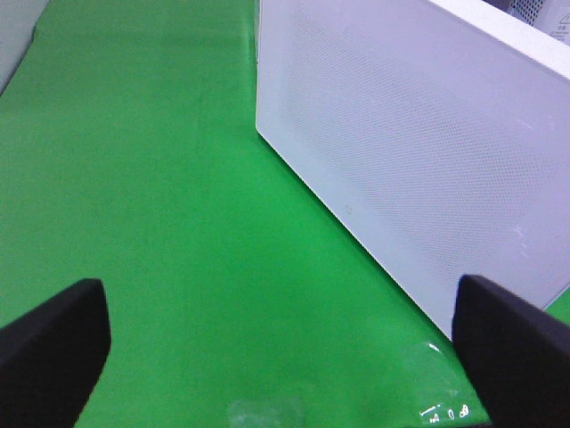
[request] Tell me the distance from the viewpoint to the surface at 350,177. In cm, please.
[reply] 40.3cm.
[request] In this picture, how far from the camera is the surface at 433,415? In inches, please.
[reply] About 13.1in from the camera.
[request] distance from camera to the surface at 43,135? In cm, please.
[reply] Roughly 53.3cm from the viewpoint.
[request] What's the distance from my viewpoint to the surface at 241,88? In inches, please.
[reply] Roughly 23.8in from the viewpoint.
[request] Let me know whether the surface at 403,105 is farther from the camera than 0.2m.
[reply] yes
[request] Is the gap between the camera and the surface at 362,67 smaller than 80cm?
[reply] yes
